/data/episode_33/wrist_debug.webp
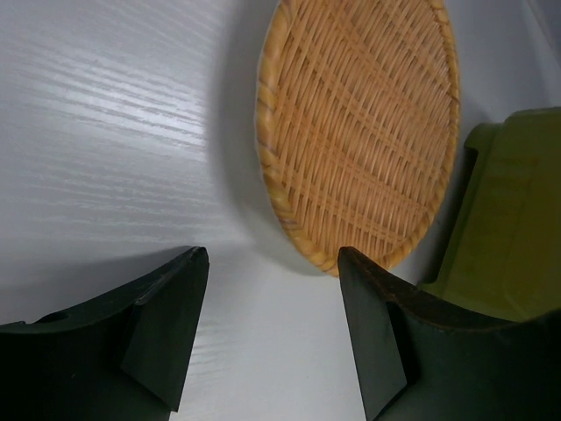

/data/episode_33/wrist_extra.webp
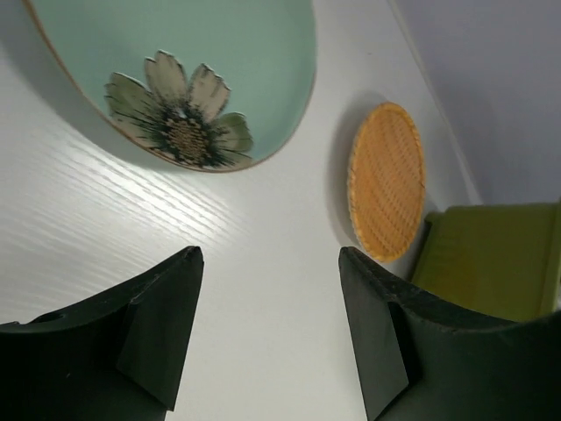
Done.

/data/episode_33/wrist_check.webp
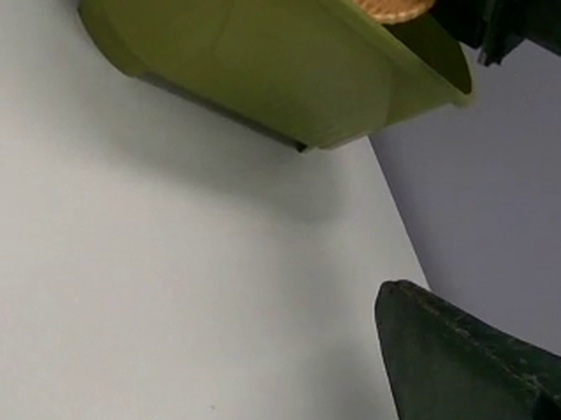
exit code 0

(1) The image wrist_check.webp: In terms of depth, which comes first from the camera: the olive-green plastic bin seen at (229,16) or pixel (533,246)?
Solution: The olive-green plastic bin seen at (229,16) is closer.
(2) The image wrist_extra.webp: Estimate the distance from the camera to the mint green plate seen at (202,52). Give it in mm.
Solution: Close to 219mm.
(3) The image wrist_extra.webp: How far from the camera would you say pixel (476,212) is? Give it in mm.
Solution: I'd estimate 448mm.
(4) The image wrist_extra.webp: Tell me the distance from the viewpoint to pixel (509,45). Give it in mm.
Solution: It's roughly 425mm from the lens.
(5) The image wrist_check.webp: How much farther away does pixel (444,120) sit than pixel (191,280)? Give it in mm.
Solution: Close to 391mm.
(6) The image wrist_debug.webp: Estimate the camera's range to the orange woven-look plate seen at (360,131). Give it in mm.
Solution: 192mm or so.
